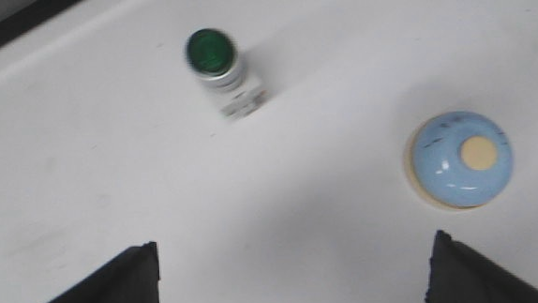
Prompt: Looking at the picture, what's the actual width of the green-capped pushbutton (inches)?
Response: About 1.0 inches across.

